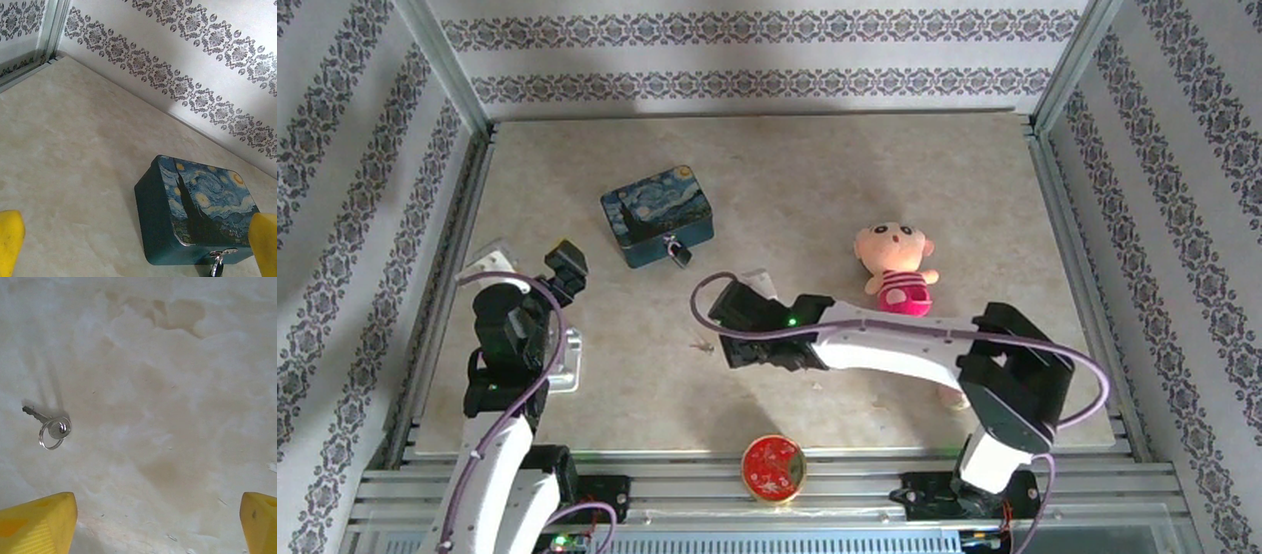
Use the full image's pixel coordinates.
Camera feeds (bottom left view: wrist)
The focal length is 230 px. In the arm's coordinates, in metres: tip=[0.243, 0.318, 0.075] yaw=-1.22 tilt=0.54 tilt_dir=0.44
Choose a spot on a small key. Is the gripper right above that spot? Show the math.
Small key: pixel (51, 425)
Going straight down, the gripper lands at: (163, 477)
Offset right in the picture ≈ -0.082 m
Offset up in the picture ≈ 0.036 m
Picture right, in the arm's axes = (cos(yaw), sin(yaw)) = (cos(-1.22), sin(-1.22)) = (0.344, -0.939)
Picture up, in the arm's axes = (-sin(yaw), cos(yaw)) = (0.939, 0.344)
Move = offset right × picture right + offset up × picture up = -0.082 × (0.344, -0.939) + 0.036 × (0.939, 0.344) = (0.006, 0.089) m
Target = tip + move = (0.243, 0.318) + (0.006, 0.089) = (0.249, 0.407) m
Length of the move = √(0.006² + 0.089²) = 0.089 m
Lined up (within 0.02 m)? 0.089 ≥ 0.02, so no
